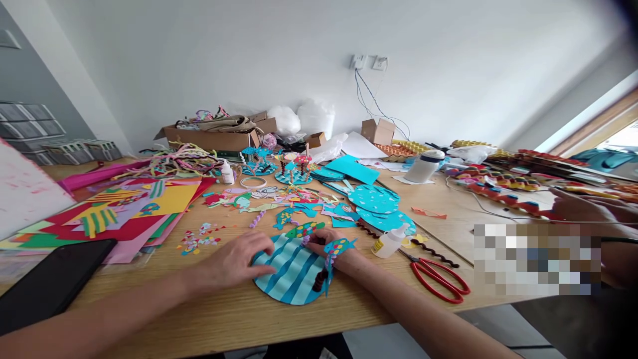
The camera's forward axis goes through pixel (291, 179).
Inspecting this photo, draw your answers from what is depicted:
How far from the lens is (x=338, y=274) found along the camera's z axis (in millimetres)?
258

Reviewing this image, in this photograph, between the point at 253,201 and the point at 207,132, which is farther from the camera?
the point at 207,132

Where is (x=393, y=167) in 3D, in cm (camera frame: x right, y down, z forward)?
(55.7, -8.4, 84.8)

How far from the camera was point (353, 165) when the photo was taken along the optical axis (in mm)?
739

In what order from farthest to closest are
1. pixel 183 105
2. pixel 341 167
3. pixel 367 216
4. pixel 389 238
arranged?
pixel 183 105 → pixel 341 167 → pixel 367 216 → pixel 389 238

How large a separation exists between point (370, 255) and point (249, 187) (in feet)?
1.318

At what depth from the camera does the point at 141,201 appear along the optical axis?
0.399 metres

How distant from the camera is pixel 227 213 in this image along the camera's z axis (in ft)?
1.298

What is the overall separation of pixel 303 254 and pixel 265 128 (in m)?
0.832

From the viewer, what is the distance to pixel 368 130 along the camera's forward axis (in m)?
1.123

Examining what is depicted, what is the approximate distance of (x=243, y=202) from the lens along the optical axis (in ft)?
1.435

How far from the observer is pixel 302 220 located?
39.1cm

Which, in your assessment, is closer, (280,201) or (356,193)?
(280,201)

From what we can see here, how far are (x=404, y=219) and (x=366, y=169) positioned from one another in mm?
355

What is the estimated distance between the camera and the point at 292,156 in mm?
654

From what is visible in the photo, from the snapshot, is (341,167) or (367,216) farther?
(341,167)

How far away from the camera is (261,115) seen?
1.029 m

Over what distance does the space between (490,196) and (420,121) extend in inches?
41.53

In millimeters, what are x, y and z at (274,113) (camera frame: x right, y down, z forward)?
(-112, -560, 1009)

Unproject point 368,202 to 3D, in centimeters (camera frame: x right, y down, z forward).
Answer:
(23.7, 9.5, 47.9)

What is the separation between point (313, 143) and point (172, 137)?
0.667m

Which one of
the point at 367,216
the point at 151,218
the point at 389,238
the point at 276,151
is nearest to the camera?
the point at 389,238

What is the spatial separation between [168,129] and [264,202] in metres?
0.533
